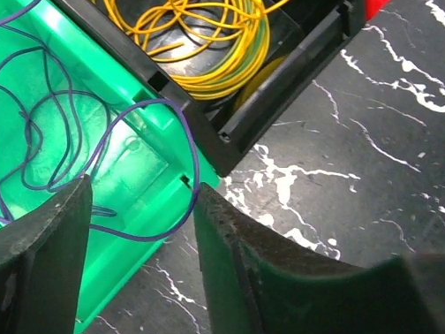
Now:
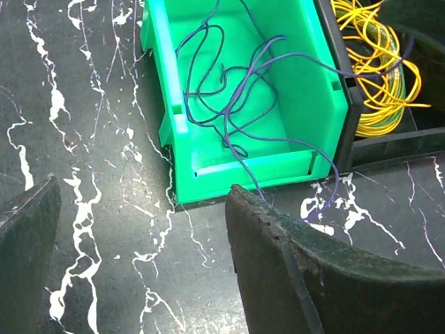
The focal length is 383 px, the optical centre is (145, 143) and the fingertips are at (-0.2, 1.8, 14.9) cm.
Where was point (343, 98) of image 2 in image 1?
[163, 110]
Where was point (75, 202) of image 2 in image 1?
out of view
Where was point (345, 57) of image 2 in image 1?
[136, 36]
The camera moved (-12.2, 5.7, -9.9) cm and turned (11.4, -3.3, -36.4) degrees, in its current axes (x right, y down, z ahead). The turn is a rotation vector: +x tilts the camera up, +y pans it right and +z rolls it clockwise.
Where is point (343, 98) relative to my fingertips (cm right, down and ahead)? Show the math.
Same point in image 1: (163, 110)
Lens distortion: small
With the camera's turn undone = (163, 110) rotated by (-11.4, 3.3, 36.4) degrees = (177, 206)
Disparity in x = 177 - 343 = -166 px
Pixels from centre = 177 - 145 = 32 px
Depth = (focal length * move right - pixels from centre * move ahead) / disparity = (383 * (-12.2) - 32 * (-9.9)) / (-166) = (-4672.6 - (-316.8)) / (-166) = -4355.8 / (-166) = 26.2 cm
Right of the camera = (x - centre x) * depth / focal length = (343 - 145) * 26.2 / 383 = 13.5 cm
Down from the camera = (y - centre y) * depth / focal length = (98 - 143) * 26.2 / 383 = -3.1 cm
Offset = (right, down, depth) - fingertips = (13.5, -3.1, 26.2) - (-0.2, 1.8, 14.9) = (13.7, -4.9, 11.3) cm
Is that point where the fingertips would close? no
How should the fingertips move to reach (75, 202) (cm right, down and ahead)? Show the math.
Same point in image 1: out of view, so can't triangulate
Estimated depth ~ 30.8 cm
Right of the camera = (x - centre x) * depth / focal length = (75 - 145) * 30.8 / 383 = -5.6 cm
Down from the camera = (y - centre y) * depth / focal length = (202 - 143) * 30.8 / 383 = 4.7 cm
Offset = (right, down, depth) - fingertips = (-5.6, 4.7, 30.8) - (-0.2, 1.8, 14.9) = (-5.4, 2.9, 15.9) cm
Is that point where the fingertips would close? no
